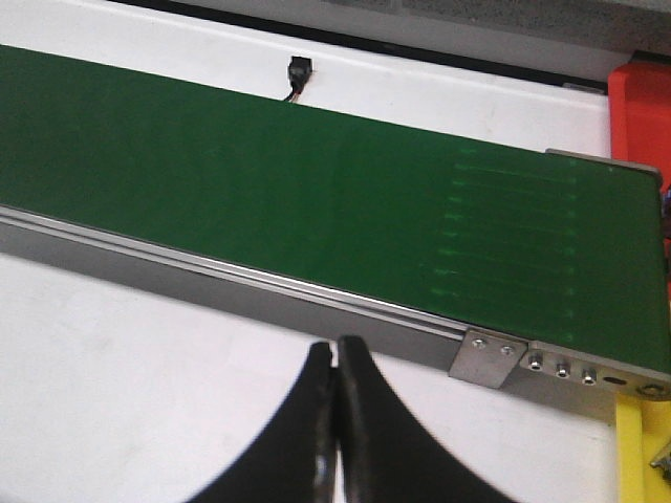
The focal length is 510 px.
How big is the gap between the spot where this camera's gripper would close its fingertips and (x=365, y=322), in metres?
0.198

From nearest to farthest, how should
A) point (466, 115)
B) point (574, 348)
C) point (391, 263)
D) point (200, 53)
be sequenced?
1. point (574, 348)
2. point (391, 263)
3. point (466, 115)
4. point (200, 53)

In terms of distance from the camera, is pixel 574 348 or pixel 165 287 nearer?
pixel 574 348

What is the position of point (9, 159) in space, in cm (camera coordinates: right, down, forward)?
(-22.5, -5.5, 35.4)

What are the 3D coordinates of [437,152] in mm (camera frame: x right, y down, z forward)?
(68, -61, 355)

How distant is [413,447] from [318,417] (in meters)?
0.017

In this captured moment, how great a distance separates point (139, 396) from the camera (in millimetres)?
334

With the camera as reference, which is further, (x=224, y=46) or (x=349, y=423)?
(x=224, y=46)

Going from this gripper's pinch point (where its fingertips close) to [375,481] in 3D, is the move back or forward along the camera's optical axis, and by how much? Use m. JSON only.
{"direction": "back", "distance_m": 0.053}

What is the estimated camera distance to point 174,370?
0.344m

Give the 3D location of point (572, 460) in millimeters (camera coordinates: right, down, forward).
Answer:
(140, 132, 310)

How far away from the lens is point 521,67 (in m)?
0.502

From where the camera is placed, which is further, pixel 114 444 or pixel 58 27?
pixel 58 27

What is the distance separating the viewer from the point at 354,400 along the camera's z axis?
86 millimetres

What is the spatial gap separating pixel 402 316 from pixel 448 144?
13.5cm

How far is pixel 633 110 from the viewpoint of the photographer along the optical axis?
474 mm

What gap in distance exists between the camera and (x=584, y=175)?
342 millimetres

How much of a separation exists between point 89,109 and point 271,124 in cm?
13.6

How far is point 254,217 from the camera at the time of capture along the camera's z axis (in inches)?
12.81

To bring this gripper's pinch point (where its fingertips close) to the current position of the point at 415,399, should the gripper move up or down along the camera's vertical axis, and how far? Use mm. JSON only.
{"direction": "down", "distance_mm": 70}

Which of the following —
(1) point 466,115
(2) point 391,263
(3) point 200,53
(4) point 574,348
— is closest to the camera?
(4) point 574,348

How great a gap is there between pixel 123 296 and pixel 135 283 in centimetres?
1.7

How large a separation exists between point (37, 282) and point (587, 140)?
1.525ft

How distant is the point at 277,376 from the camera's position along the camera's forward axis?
0.341m

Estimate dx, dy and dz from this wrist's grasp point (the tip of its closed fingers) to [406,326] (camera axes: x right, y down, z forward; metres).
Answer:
(0.038, 0.018, 0.181)

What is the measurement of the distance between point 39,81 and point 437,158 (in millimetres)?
309

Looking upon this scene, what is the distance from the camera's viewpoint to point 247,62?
1.721 ft
